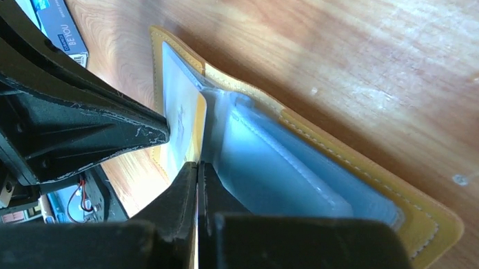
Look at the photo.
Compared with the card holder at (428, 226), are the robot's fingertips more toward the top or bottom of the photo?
top
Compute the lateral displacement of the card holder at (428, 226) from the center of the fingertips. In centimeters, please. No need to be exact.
7cm to the right
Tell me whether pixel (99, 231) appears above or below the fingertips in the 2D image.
below
